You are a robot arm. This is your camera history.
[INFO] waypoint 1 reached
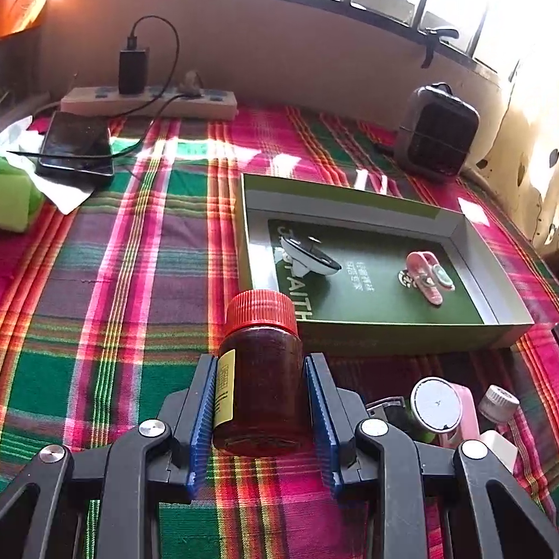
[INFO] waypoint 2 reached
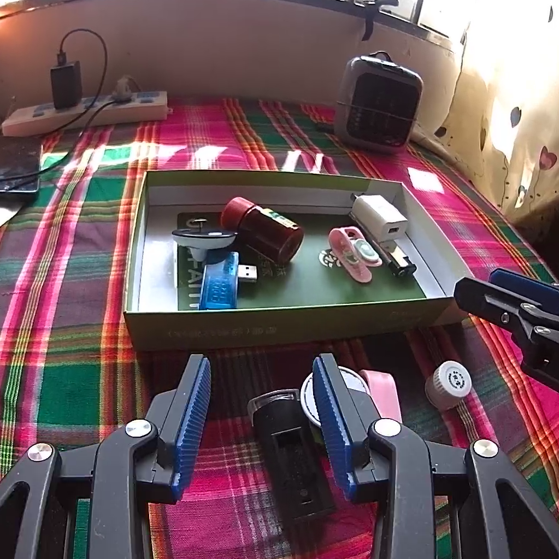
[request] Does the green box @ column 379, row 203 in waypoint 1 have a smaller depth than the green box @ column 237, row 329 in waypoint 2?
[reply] No.
